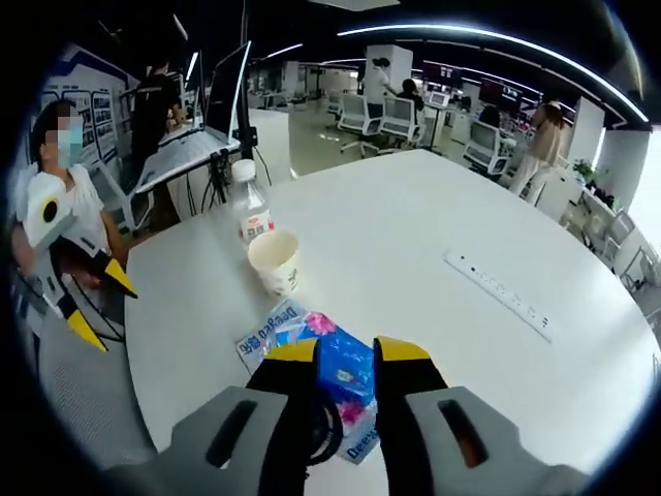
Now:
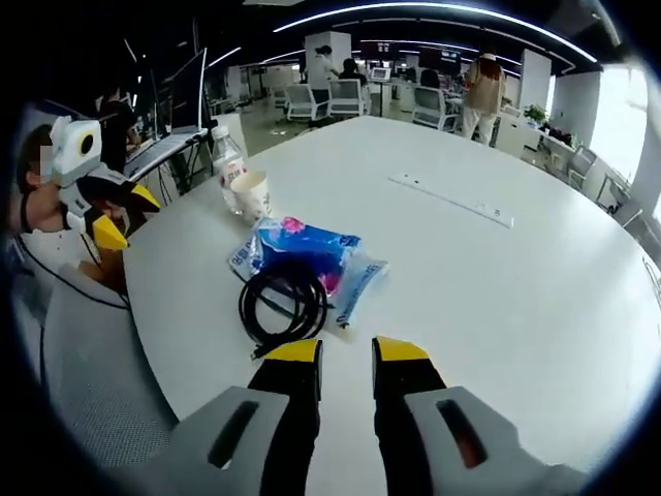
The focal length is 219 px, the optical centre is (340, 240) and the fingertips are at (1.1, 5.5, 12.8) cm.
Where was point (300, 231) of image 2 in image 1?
[327, 334]
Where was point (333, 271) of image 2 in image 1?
[356, 401]
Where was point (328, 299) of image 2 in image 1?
[344, 428]
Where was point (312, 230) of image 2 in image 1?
[342, 337]
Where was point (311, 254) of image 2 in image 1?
[335, 386]
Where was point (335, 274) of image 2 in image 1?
[357, 405]
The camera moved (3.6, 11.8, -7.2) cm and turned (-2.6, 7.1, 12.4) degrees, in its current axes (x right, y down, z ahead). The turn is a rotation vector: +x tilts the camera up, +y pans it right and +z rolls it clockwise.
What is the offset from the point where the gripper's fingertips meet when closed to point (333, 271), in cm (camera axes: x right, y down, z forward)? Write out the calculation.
In image 1: (356, 401)
Lens distortion: too large to triangulate
Depth ~ 25.3 cm
Right of the camera = (x - centre x) * depth / focal length = (333 - 340) * 25.3 / 219 = -0.8 cm
Down from the camera = (y - centre y) * depth / focal length = (271 - 240) * 25.3 / 219 = 3.6 cm
Offset = (right, down, depth) - fingertips = (-0.8, 3.6, 25.3) - (1.1, 5.5, 12.8) = (-1.9, -1.9, 12.5) cm
If I closed now, would that point be between the fingertips? no
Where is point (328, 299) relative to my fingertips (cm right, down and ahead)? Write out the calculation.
In image 1: (344, 428)
Lens distortion: too large to triangulate
Depth ~ 24.4 cm
Right of the camera ~ -1.3 cm
Down from the camera ~ 6.8 cm
Offset = (right, down, depth) - fingertips = (-1.3, 6.8, 24.4) - (1.1, 5.5, 12.8) = (-2.4, 1.3, 11.6) cm
If I closed now, would that point be between the fingertips? no
